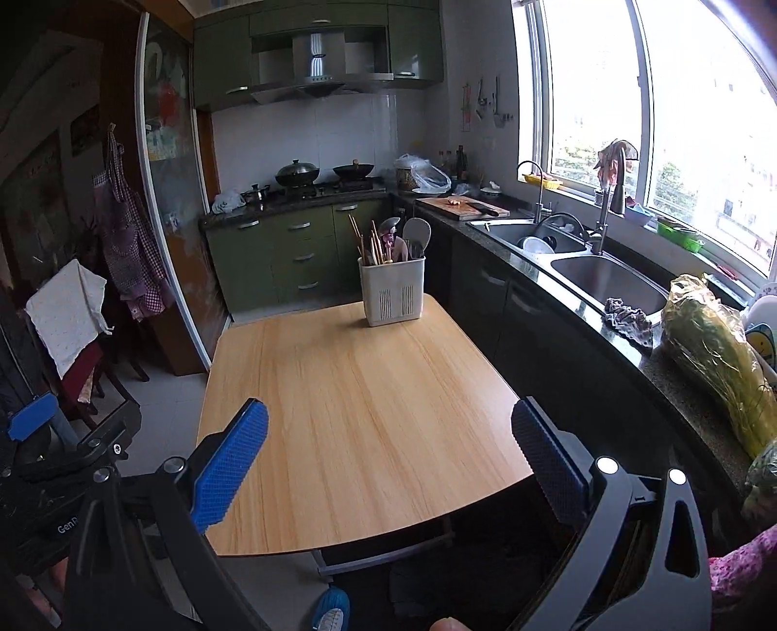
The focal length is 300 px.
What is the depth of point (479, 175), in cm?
175.4
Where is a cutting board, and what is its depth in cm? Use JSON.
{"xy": [465, 211], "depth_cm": 125.6}
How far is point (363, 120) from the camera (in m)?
2.022
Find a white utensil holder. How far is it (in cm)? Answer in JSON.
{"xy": [392, 290], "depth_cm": 67.8}
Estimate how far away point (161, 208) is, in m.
1.125
